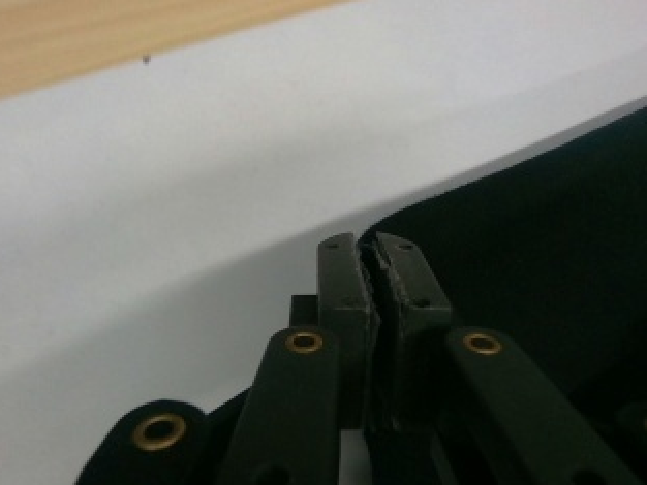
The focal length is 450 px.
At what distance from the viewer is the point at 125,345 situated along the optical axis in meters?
0.135

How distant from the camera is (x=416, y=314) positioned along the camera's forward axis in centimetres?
7.9

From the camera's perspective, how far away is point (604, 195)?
17.8cm

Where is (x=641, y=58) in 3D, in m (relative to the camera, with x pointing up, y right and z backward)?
(0.092, 0.159, -0.222)

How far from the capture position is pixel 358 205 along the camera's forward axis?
0.544 ft

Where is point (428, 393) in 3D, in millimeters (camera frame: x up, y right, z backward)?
(-27, 19, -80)

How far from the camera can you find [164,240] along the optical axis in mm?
151

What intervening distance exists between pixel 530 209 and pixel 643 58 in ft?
0.412

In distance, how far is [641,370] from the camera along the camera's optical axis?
0.141 m

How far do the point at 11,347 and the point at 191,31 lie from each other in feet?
0.543

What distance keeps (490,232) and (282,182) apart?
0.258 feet

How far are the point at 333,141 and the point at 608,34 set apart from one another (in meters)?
0.165

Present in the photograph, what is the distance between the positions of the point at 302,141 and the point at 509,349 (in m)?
0.124

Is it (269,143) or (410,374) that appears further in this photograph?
(269,143)

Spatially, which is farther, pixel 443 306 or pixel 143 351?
pixel 143 351

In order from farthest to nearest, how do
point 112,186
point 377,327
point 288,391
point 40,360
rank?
point 112,186
point 40,360
point 377,327
point 288,391

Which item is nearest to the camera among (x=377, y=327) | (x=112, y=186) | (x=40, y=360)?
(x=377, y=327)

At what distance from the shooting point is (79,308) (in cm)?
13.8

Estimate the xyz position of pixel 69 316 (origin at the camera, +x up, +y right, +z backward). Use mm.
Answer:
(-23, -78, -137)

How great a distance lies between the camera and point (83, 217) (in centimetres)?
15.1

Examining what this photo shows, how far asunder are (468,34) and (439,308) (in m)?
0.181

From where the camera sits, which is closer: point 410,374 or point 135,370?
point 410,374

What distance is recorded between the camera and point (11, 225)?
146 mm
